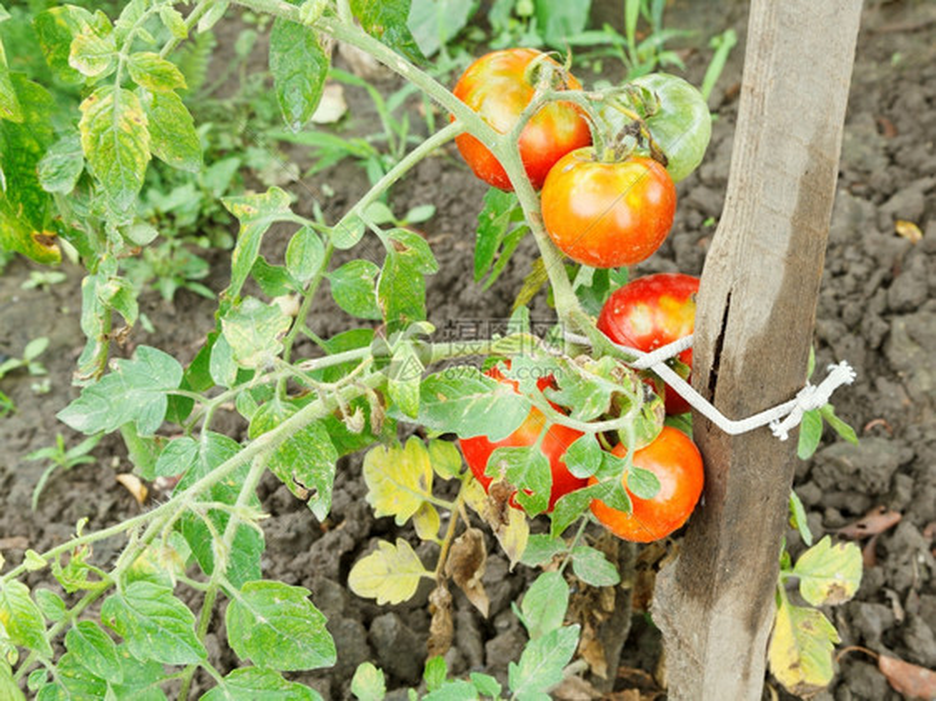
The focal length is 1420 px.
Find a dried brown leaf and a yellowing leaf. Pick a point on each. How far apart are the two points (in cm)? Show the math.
Dried brown leaf: pixel (470, 566), depth ≈ 80.7 cm
Yellowing leaf: pixel (801, 648), depth ≈ 77.4 cm
Offset in the image plane ≈ 18.5 cm
Depth offset = 80.7 − 77.4 = 3.3 cm
Straight-line distance = √(offset in the image plane² + depth offset²) = √(18.5² + 3.3²) = 18.8 cm
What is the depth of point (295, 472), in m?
0.66
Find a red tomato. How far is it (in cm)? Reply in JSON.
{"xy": [503, 110], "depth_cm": 67.3}
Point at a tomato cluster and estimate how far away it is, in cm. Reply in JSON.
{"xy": [602, 235], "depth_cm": 64.5}
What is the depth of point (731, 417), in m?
0.66
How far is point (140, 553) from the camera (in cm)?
61.4
